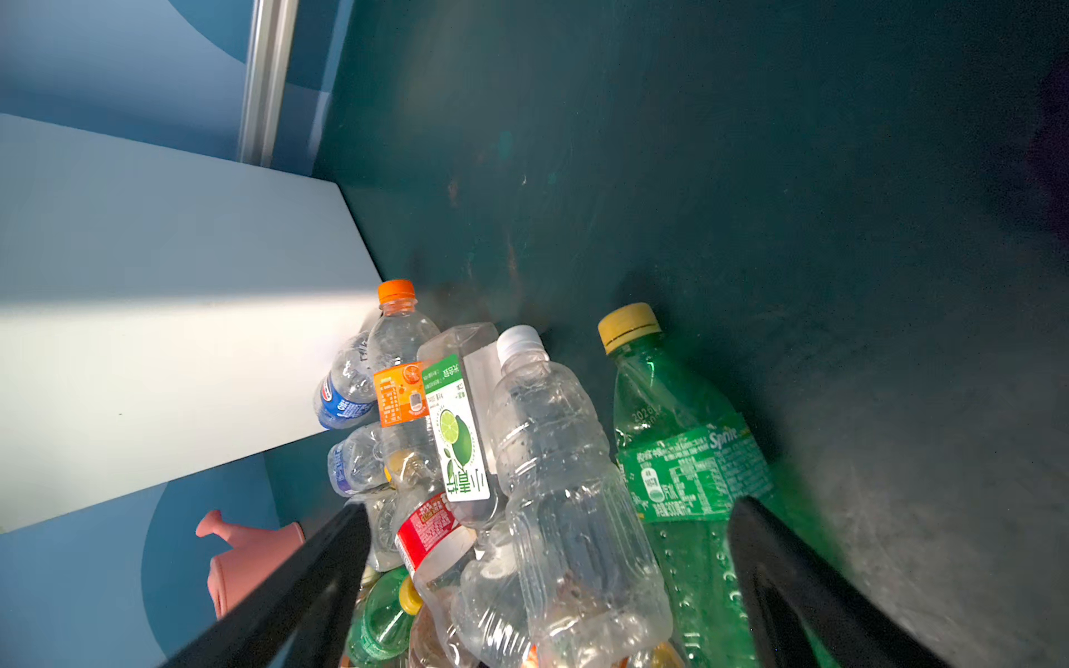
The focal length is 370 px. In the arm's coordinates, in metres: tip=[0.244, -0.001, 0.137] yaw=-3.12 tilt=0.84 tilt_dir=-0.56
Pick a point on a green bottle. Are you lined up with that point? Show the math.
Green bottle: at (688, 453)
Going straight down, the gripper lands at: (670, 428)
Gap right in the image: about 0.009 m
Gap up in the image: about -0.007 m
Image right, in the arm's axes = (cos(yaw), sin(yaw)) = (cos(-3.12), sin(-3.12)) = (-1.000, -0.022)
Image up, in the arm's axes = (-sin(yaw), cos(yaw)) = (0.022, -1.000)
Move = gap right * image right + gap up * image up = 0.009 * (-1.000, -0.022) + (-0.007) * (0.022, -1.000) = (-0.009, 0.007) m
Target = tip + move = (0.244, -0.001) + (-0.009, 0.007) = (0.235, 0.006) m
Distance to move = sqrt((-0.009)^2 + 0.007^2) = 0.011 m
Lined up (within 0.02 m)? 0.011 < 0.02, so yes
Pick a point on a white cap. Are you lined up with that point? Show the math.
White cap: at (518, 339)
Going straight down, the gripper lands at: (670, 428)
Gap right in the image: about -0.106 m
Gap up in the image: about 0.025 m
Image right, in the arm's axes = (cos(yaw), sin(yaw)) = (cos(-3.12), sin(-3.12)) = (-1.000, -0.022)
Image up, in the arm's axes = (-sin(yaw), cos(yaw)) = (0.022, -1.000)
Move = gap right * image right + gap up * image up = -0.106 * (-1.000, -0.022) + 0.025 * (0.022, -1.000) = (0.107, -0.023) m
Target = tip + move = (0.244, -0.001) + (0.107, -0.023) = (0.351, -0.024) m
Distance to move = sqrt(0.107^2 + (-0.023)^2) = 0.109 m
Lined up (within 0.02 m)? 0.109 >= 0.02, so no
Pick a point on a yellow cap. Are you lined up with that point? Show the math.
Yellow cap: at (629, 323)
Going straight down, the gripper lands at: (670, 428)
Gap right in the image: about -0.027 m
Gap up in the image: about 0.040 m
Image right, in the arm's axes = (cos(yaw), sin(yaw)) = (cos(-3.12), sin(-3.12)) = (-1.000, -0.022)
Image up, in the arm's axes = (-sin(yaw), cos(yaw)) = (0.022, -1.000)
Move = gap right * image right + gap up * image up = -0.027 * (-1.000, -0.022) + 0.040 * (0.022, -1.000) = (0.028, -0.039) m
Target = tip + move = (0.244, -0.001) + (0.028, -0.039) = (0.272, -0.040) m
Distance to move = sqrt(0.028^2 + (-0.039)^2) = 0.048 m
Lined up (within 0.02 m)? 0.048 >= 0.02, so no
